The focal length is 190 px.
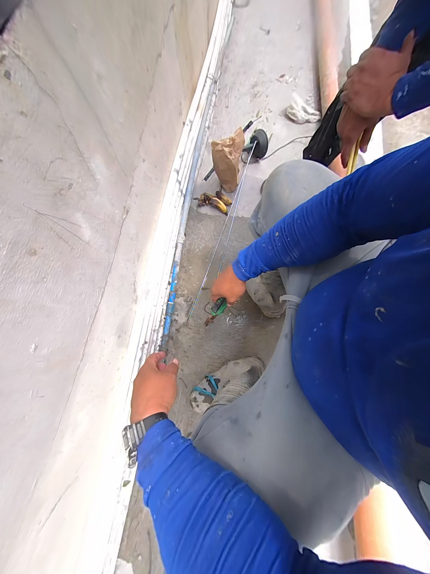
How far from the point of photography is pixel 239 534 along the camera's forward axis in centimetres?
18.4

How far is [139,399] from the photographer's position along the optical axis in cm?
29.6

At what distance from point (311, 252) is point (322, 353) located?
17.4 cm

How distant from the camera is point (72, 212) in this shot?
0.281 meters

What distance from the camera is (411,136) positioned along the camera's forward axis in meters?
1.290

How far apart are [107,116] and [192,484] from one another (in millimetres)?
552

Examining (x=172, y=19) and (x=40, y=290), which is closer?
(x=40, y=290)

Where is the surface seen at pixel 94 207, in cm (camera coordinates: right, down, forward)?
(-20.9, -13.8, 32.8)

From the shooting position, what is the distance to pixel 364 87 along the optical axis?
399 mm

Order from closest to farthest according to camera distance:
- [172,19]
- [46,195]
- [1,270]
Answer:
[1,270]
[46,195]
[172,19]

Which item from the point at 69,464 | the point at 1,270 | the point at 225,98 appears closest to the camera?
the point at 1,270

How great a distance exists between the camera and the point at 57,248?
266mm

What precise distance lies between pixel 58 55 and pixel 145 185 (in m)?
0.279

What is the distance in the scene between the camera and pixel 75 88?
0.825ft

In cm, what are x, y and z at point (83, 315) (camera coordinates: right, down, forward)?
(-23.8, 5.1, 34.3)

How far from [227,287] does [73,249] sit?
30.0 centimetres

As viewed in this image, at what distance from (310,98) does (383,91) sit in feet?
3.245

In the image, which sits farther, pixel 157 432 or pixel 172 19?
pixel 172 19

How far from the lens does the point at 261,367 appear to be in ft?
2.169

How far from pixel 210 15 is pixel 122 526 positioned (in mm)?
1800

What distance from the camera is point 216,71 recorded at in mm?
875

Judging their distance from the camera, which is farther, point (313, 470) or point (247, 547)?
point (313, 470)

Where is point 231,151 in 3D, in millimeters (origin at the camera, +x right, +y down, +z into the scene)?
(67, -544, 757)
